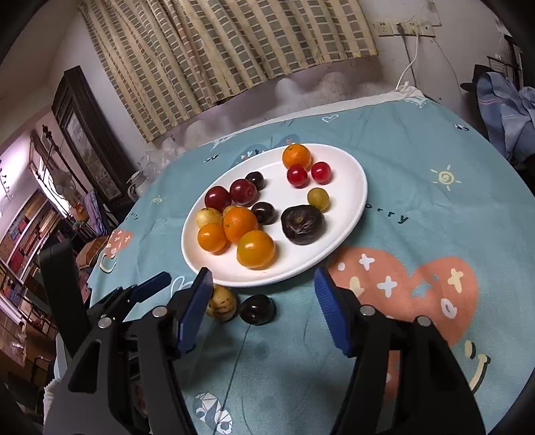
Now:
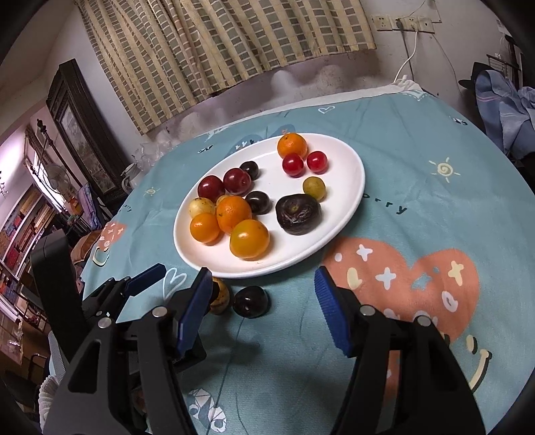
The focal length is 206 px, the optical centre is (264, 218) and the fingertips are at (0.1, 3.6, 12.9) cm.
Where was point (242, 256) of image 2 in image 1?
[249, 266]
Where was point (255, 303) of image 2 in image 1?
[261, 311]
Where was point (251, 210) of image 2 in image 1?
[257, 221]
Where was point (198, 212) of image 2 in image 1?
[205, 222]
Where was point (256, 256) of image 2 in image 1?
[262, 266]
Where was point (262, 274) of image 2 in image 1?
[268, 283]
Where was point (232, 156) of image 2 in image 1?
[238, 166]
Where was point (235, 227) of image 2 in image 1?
[241, 237]
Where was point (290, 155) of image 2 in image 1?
[294, 165]
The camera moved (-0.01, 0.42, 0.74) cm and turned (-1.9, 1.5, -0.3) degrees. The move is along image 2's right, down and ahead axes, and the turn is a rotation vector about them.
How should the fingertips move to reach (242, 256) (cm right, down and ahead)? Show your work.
Same point in image 1: (249, 266)
Lens distortion: small
With the camera's turn undone = (249, 266) rotated by (1.9, -1.5, 0.3) degrees = (243, 259)
Parallax in y = 259 - 256 = 3 px, too small to triangulate
Depth by eye ≈ 20.1 cm
Right of the camera = (x - centre x) * depth / focal length = (242 - 264) * 20.1 / 206 = -2.1 cm
Down from the camera = (y - centre y) * depth / focal length = (256 - 218) * 20.1 / 206 = 3.7 cm
Offset = (right, down, depth) - fingertips = (-2.1, 3.7, 20.1) - (0.1, 3.6, 12.9) = (-2.2, 0.1, 7.2) cm
Between the fingers? no
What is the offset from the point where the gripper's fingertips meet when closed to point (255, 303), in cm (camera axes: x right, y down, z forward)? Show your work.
Same point in image 1: (261, 311)
Lens distortion: small
With the camera's turn undone = (261, 311) rotated by (1.9, -1.5, 0.3) degrees = (255, 303)
Parallax in x = 255 - 255 = 0 px, too small to triangulate
Depth by eye ≈ 15.9 cm
Right of the camera ≈ -0.8 cm
Down from the camera ≈ 7.0 cm
Offset = (right, down, depth) - fingertips = (-0.8, 7.0, 15.9) - (0.1, 3.6, 12.9) = (-0.9, 3.4, 3.0) cm
Between the fingers? no
